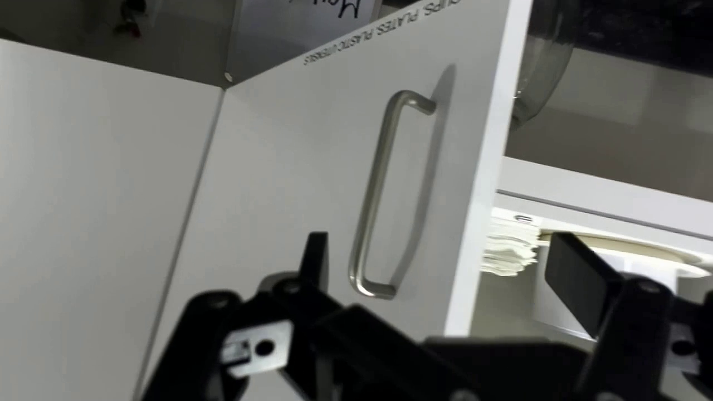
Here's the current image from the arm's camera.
> What distance separates the spot at (613, 21) from the camera?
I'd estimate 878 millimetres.
> Under 100 millimetres from the camera, the spot at (400, 197)?
no
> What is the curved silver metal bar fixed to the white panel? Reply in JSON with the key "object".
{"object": "handle"}
> How far off is the spot at (433, 39) from whoever took this picture?
203 millimetres, roughly.
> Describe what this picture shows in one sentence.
A black gripper is in front of an open white cabinet door with a metal pull, and some items are visible on the shelves to the right.
> What's the depth of the door seen at (307, 178) in this frame?
Somewhere near 279 millimetres.
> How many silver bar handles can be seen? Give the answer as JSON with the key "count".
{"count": 1}
